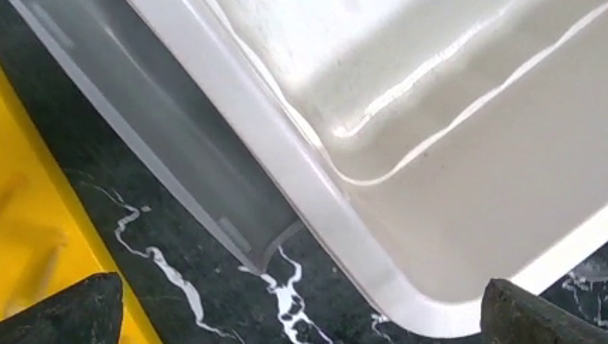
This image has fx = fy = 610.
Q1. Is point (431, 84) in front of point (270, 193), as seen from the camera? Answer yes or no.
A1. no

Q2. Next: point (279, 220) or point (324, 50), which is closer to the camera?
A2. point (279, 220)

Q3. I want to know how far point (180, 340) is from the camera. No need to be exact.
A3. 32 cm

